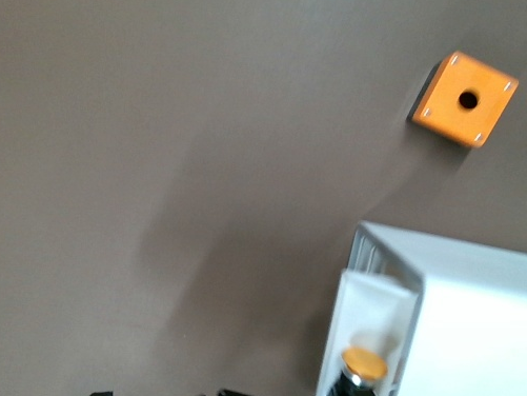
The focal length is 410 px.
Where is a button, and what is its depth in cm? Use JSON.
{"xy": [363, 365], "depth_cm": 33.6}
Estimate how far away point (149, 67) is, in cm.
50.8
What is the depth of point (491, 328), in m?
0.262
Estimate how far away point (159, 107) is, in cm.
51.9
